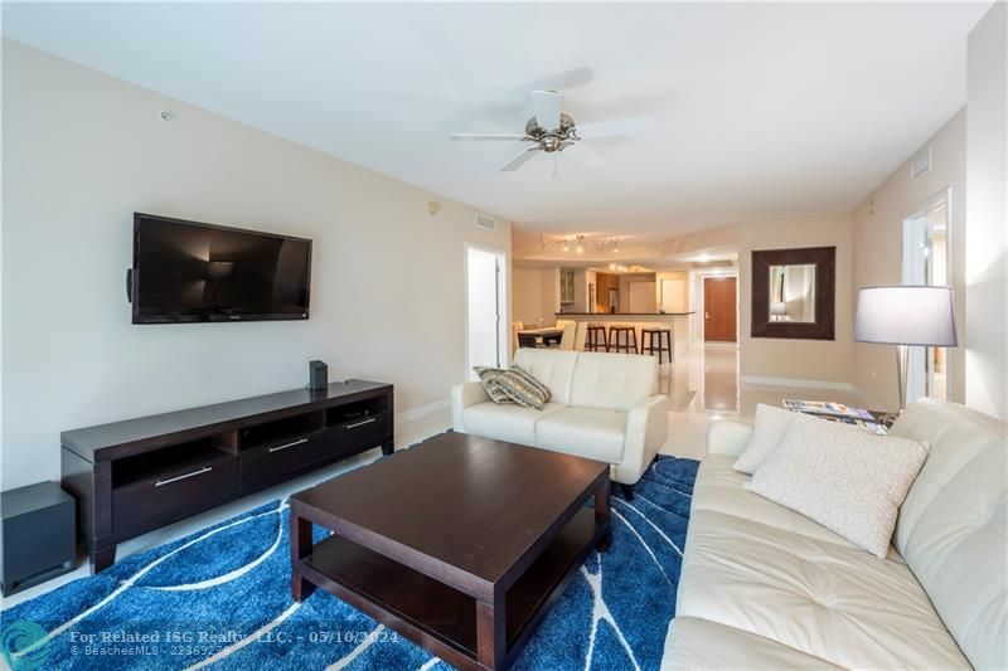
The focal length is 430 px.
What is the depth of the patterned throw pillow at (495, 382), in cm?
339.6
